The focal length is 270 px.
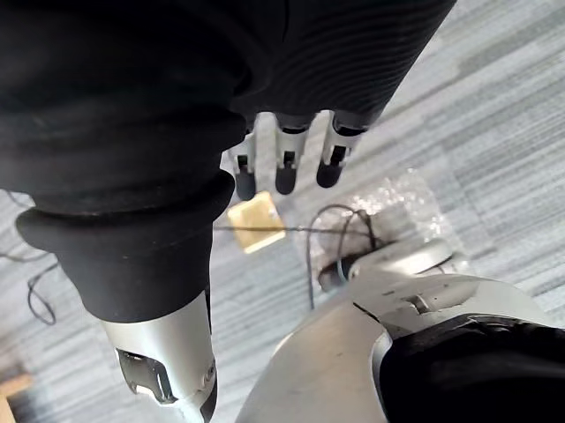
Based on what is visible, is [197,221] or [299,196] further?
[299,196]

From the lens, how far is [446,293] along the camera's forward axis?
6.91 inches

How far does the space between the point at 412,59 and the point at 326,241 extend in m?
0.577

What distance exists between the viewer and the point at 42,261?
0.786 meters

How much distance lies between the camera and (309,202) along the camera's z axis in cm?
64.1

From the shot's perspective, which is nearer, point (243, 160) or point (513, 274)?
point (243, 160)

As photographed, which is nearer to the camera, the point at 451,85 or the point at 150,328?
the point at 150,328

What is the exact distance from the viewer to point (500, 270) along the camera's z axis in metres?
0.584

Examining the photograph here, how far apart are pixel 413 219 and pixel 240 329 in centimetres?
49.2

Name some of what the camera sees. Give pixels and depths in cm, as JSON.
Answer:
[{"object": "brass floor plate", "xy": [254, 226], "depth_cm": 66.4}]

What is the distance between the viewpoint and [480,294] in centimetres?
18.7

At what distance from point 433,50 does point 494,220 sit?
405 millimetres

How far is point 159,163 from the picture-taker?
4.0 centimetres

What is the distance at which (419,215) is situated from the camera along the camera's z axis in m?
0.600

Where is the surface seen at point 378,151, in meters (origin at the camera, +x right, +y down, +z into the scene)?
(0.238, -0.165, 0.615)

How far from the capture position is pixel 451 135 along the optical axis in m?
0.594

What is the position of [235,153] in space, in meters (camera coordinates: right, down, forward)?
(-0.023, -0.039, 0.150)

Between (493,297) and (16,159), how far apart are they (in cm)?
25.0
